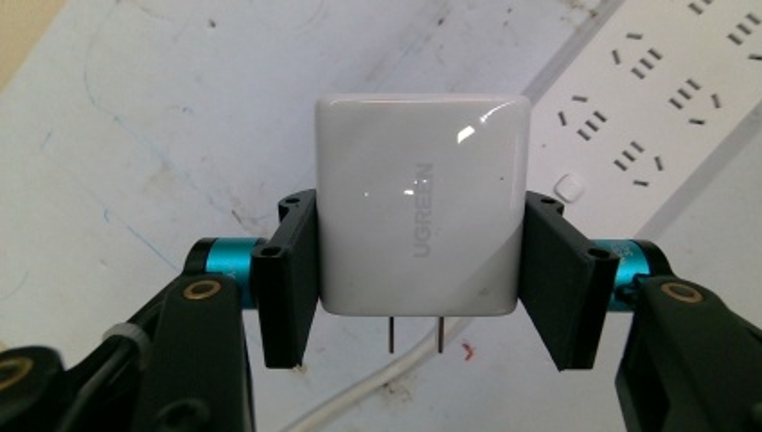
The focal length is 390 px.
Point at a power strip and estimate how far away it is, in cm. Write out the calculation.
Location: (655, 94)
Endpoints: (588, 43), (709, 154)
Size in the image = sqrt((709 - 588)^2 + (154 - 43)^2) = 164 px
Physical size: about 8.5 cm
Depth = focal length * physical size / size in the image = 390 * 8.5 / 164 = 20.2 cm
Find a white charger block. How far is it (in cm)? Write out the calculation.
Location: (421, 153)
Endpoints: (423, 96), (423, 315)
Size in the image = 315 - 96 = 219 px
Physical size: about 5.3 cm
Depth = focal length * physical size / size in the image = 390 * 5.3 / 219 = 9.4 cm
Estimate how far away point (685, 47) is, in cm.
20.3
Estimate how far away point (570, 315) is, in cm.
7.5
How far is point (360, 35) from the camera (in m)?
0.25
